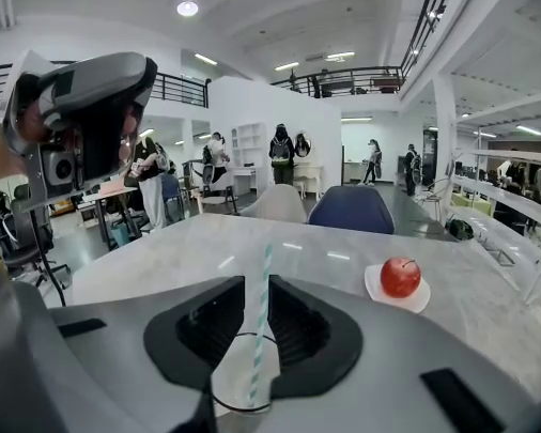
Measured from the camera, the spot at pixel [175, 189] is 266 centimetres away.
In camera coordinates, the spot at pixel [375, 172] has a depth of 456 centimetres.
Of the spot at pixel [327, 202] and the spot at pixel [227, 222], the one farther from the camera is the spot at pixel [327, 202].
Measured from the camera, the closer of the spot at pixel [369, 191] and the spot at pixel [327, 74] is the spot at pixel [369, 191].
